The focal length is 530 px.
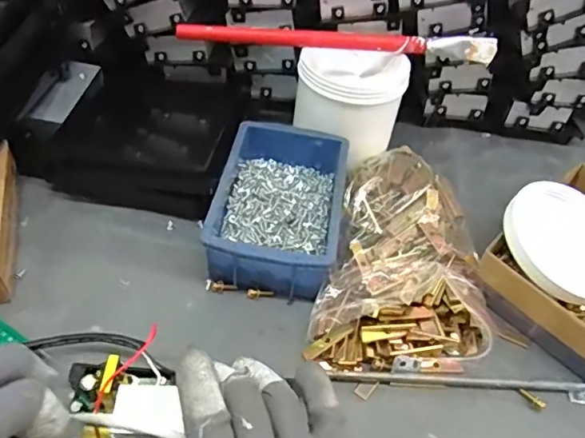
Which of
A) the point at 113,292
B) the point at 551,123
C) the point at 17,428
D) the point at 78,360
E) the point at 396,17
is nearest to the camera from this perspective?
the point at 17,428

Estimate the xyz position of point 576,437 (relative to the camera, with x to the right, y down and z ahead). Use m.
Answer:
(0.185, 0.143, 0.345)

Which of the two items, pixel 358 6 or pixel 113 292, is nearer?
pixel 113 292

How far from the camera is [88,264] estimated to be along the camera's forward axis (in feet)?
1.29

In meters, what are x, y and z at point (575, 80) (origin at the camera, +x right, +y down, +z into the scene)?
(0.274, -0.134, 0.511)

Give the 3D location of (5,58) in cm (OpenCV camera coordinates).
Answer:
(-21.4, -11.9, 39.4)

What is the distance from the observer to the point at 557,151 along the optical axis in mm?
555

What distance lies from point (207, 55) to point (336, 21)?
0.13 metres

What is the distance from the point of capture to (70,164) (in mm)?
405

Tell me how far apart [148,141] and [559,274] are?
406mm

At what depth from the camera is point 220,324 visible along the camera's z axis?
1.216 feet

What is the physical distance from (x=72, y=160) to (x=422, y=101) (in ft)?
1.11

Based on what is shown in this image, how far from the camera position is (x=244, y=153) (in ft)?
1.51

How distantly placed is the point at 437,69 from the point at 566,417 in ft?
1.06

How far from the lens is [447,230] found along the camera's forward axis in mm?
406

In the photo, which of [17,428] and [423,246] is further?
[423,246]

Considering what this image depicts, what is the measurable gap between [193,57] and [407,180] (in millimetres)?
239

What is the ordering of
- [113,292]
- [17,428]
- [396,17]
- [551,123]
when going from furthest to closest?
1. [551,123]
2. [396,17]
3. [113,292]
4. [17,428]

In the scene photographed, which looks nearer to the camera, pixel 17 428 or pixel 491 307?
pixel 17 428

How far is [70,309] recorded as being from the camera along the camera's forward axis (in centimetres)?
36.5

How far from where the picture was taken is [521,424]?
0.35 metres

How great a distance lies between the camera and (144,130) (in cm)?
55.5

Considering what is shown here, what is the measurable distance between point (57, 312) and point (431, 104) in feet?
1.29
